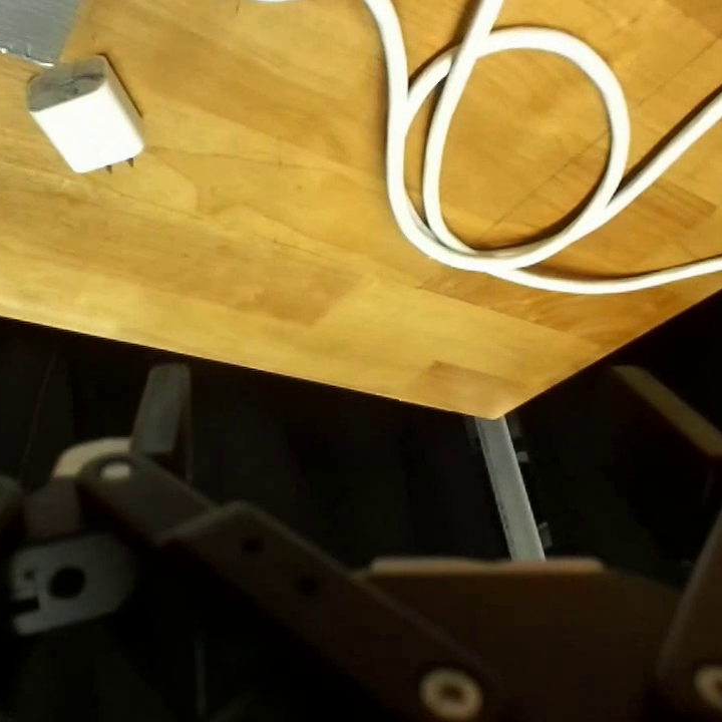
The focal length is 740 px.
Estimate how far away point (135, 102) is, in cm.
37.8
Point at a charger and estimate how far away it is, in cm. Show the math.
Location: (85, 113)
Edge pixels: (48, 138), (126, 92)
Size in the image = √((126 − 48)² + (138 − 92)²) = 91 px
Physical size ≈ 4.4 cm
Distance = focal length × physical size ÷ size in the image = 740 × 4.4 ÷ 91 = 35.8 cm
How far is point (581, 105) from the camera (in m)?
0.407
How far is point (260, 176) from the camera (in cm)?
43.3
